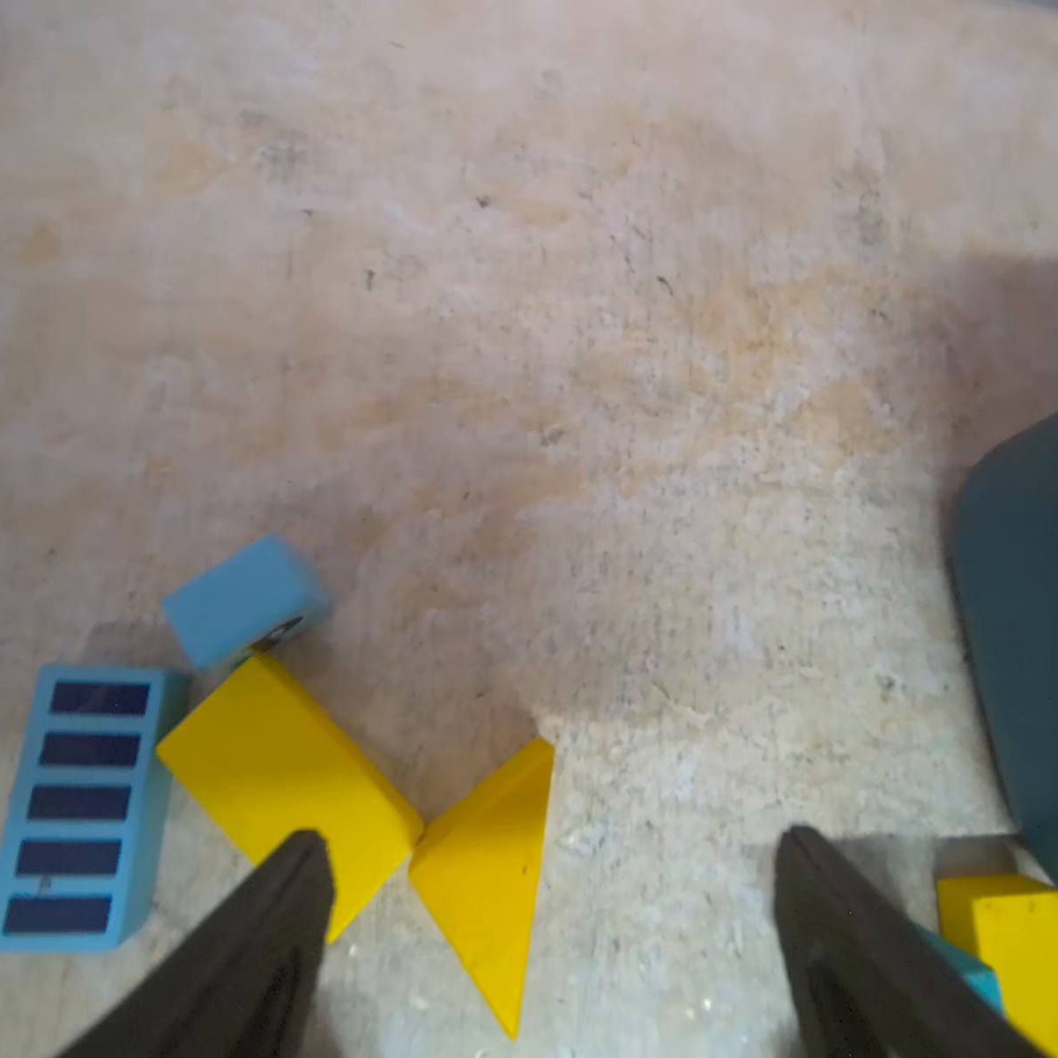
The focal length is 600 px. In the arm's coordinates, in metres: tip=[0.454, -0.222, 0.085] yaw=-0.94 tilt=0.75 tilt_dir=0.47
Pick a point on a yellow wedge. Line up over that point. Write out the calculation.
Yellow wedge: at (485, 879)
Where the gripper would land: (518, 808)
Gap right in the picture ≈ -0.007 m
Gap up in the picture ≈ -0.013 m
Picture right, in the arm's axes = (cos(yaw), sin(yaw)) = (cos(-0.94), sin(-0.94)) = (0.590, -0.808)
Picture up, in the arm's axes = (-sin(yaw), cos(yaw)) = (0.808, 0.590)
Move = gap right × picture right + gap up × picture up = -0.007 × (0.590, -0.808) + (-0.013) × (0.808, 0.590) = (-0.015, -0.002) m
Target = tip + move = (0.454, -0.222) + (-0.015, -0.002) = (0.439, -0.224) m
Length of the move = √((-0.015)² + (-0.002)²) = 0.015 m
Lined up before moving (within 0.02 m)? 0.015 < 0.02, so yes
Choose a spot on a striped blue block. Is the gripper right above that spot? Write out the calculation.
Striped blue block: at (79, 805)
Where the gripper would land: (518, 808)
Gap right in the picture ≈ -0.101 m
Gap up in the picture ≈ 0.001 m
Picture right, in the arm's axes = (cos(yaw), sin(yaw)) = (cos(-0.94), sin(-0.94)) = (0.590, -0.808)
Picture up, in the arm's axes = (-sin(yaw), cos(yaw)) = (0.808, 0.590)
Move = gap right × picture right + gap up × picture up = -0.101 × (0.590, -0.808) + 0.001 × (0.808, 0.590) = (-0.059, 0.082) m
Target = tip + move = (0.454, -0.222) + (-0.059, 0.082) = (0.395, -0.140) m
Length of the move = √((-0.059)² + 0.082²) = 0.101 m
Lined up (within 0.02 m)? 0.101 ≥ 0.02, so no
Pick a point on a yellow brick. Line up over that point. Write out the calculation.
Yellow brick: at (279, 778)
Where the gripper would land: (518, 808)
Gap right in the picture ≈ -0.057 m
Gap up in the picture ≈ 0.005 m
Picture right, in the arm's axes = (cos(yaw), sin(yaw)) = (cos(-0.94), sin(-0.94)) = (0.590, -0.808)
Picture up, in the arm's axes = (-sin(yaw), cos(yaw)) = (0.808, 0.590)
Move = gap right × picture right + gap up × picture up = -0.057 × (0.590, -0.808) + 0.005 × (0.808, 0.590) = (-0.030, 0.049) m
Target = tip + move = (0.454, -0.222) + (-0.030, 0.049) = (0.424, -0.173) m
Length of the move = √((-0.030)² + 0.049²) = 0.057 m
Lined up before moving (within 0.02 m)? 0.057 ≥ 0.02, so no
